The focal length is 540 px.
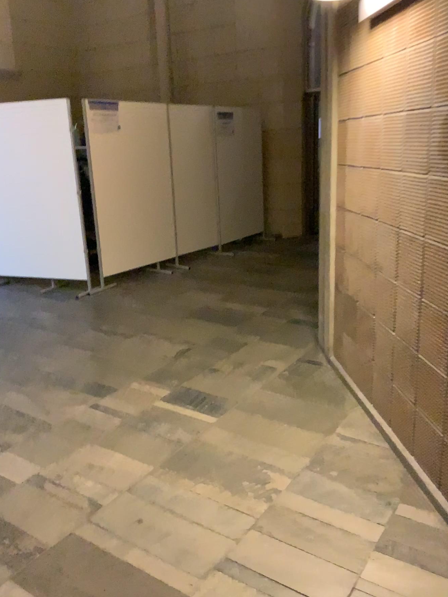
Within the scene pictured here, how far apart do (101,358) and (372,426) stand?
1.93 metres

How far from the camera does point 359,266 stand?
9.90ft

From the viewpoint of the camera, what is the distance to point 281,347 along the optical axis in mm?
3891

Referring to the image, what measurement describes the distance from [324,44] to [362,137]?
94cm

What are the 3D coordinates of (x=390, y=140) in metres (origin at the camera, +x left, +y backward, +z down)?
(-0.77, -2.46, -0.73)

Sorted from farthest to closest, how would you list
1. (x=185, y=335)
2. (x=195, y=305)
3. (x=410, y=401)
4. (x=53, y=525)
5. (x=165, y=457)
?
(x=195, y=305) → (x=185, y=335) → (x=165, y=457) → (x=410, y=401) → (x=53, y=525)

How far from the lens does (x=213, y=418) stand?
296 cm

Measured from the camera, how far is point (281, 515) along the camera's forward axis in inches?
86.5

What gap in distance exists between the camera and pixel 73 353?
12.9 feet

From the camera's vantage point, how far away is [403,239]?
7.90 ft

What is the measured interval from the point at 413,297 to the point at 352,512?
0.93m

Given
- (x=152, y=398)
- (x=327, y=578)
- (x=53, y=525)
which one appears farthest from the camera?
(x=152, y=398)

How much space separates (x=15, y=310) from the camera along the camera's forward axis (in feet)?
16.2

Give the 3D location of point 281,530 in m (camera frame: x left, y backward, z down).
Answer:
(-0.22, -2.11, 0.90)

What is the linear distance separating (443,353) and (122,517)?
1.45 metres

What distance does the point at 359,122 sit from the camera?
2851 millimetres

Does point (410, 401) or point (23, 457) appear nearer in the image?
point (410, 401)

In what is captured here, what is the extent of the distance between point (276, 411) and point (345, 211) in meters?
1.24

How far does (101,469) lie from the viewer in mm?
2535

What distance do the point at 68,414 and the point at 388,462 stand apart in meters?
1.72

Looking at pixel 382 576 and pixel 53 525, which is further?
pixel 53 525

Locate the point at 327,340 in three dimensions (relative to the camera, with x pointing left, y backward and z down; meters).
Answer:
(-0.71, -3.69, 0.29)

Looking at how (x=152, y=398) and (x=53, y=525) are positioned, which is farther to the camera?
(x=152, y=398)
